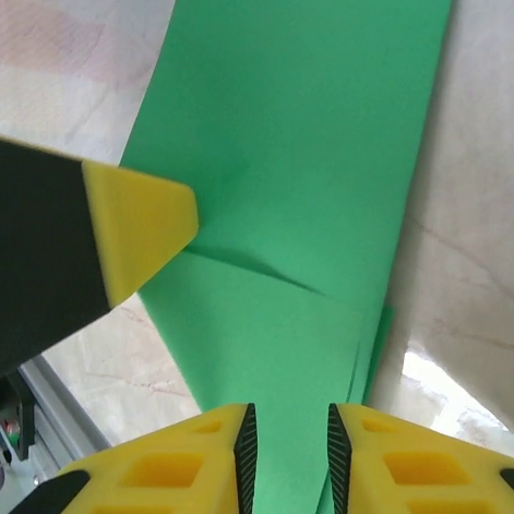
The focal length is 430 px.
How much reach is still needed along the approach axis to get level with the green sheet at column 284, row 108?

6.2 cm

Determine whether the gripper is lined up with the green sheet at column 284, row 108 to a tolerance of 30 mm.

Nope

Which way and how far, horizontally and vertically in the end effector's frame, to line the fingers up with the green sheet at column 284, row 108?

Left by 0.2 cm, up by 5.8 cm

